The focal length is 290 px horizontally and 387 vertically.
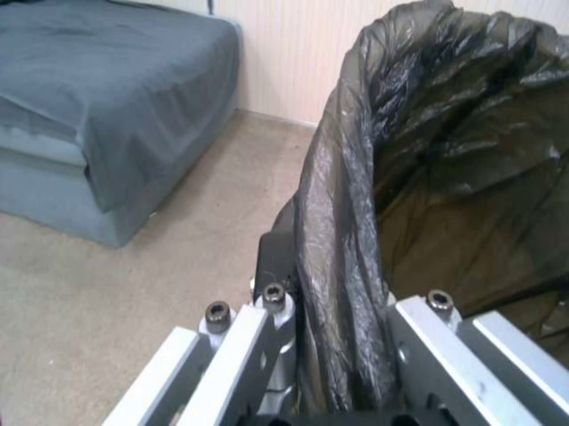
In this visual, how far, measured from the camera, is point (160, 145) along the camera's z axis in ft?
2.170

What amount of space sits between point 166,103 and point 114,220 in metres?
0.237

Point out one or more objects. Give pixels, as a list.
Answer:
- dark bag (349, 236)

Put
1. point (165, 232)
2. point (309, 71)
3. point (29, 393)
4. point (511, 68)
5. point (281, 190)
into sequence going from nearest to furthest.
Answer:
1. point (511, 68)
2. point (29, 393)
3. point (165, 232)
4. point (281, 190)
5. point (309, 71)

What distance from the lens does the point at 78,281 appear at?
2.041 ft

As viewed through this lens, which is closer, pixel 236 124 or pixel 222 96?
pixel 222 96

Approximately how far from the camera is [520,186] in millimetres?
192

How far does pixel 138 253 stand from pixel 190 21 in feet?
2.100

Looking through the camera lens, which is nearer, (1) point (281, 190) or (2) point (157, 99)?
(2) point (157, 99)

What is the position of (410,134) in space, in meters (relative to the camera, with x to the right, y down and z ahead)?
(0.081, -0.041, 0.186)

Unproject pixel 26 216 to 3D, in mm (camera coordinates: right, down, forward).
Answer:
(-638, -6, 715)

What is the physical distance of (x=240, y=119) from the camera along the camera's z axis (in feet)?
4.125

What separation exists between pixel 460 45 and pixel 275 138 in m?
1.039

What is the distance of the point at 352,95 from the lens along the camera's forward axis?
133 mm

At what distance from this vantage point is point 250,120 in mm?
1269

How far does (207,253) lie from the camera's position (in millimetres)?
717

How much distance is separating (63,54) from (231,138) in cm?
57.8

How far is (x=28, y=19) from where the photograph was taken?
0.795 metres
